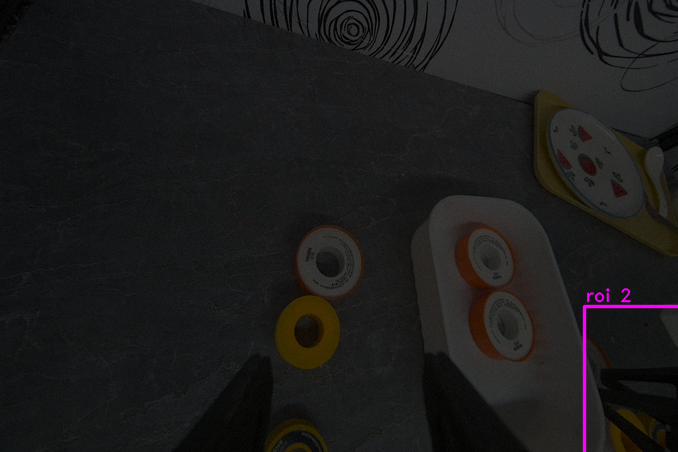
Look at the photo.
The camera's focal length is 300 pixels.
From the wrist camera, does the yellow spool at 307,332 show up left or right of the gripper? Confirmed: left.
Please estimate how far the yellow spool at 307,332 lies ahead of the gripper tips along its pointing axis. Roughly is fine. Estimated 0.14 metres.
